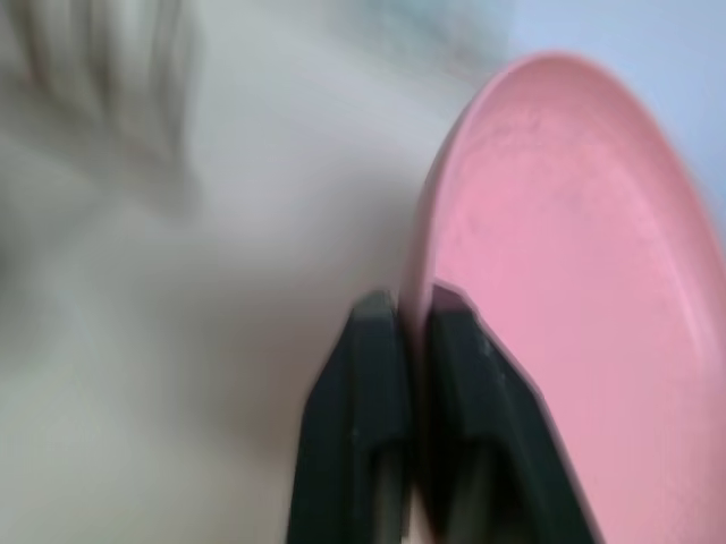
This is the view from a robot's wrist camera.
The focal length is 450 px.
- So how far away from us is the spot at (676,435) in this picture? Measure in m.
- 0.178 m
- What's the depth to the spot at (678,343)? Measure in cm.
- 19.7 cm
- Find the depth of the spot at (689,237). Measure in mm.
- 202 mm
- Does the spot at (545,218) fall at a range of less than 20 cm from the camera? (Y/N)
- Y
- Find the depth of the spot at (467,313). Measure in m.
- 0.072 m
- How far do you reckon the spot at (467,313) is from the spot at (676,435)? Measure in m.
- 0.163 m
